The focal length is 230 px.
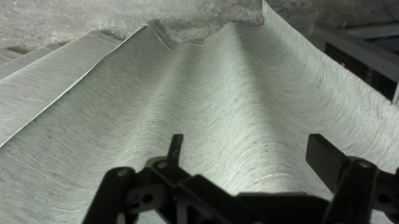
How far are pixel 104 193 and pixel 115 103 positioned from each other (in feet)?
2.056

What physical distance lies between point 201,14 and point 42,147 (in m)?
1.197

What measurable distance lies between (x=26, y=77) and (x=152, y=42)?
542mm

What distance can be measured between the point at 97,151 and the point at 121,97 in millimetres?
231

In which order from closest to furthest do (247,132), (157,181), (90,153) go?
(157,181) → (247,132) → (90,153)

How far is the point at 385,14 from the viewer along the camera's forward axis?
1329mm

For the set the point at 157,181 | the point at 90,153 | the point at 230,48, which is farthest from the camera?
the point at 230,48

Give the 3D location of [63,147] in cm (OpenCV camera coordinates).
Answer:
(-28.8, 7.4, 48.4)

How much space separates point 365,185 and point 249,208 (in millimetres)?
52

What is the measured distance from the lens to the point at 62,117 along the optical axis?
0.515 meters

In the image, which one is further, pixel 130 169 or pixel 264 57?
pixel 264 57

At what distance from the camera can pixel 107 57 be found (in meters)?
0.758

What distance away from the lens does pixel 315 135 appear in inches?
5.91

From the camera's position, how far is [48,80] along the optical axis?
2.710 feet

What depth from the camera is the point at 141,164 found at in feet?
1.347

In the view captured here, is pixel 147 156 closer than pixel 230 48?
Yes

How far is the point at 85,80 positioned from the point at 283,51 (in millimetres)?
666

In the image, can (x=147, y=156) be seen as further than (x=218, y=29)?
No

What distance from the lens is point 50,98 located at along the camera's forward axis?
2.434ft

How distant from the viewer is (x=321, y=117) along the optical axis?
1.419 ft

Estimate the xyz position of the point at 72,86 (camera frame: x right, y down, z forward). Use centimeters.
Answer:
(-32.8, -6.6, 58.6)

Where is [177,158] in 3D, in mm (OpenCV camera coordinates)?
(-13, 25, 126)

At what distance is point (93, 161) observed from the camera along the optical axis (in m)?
0.510
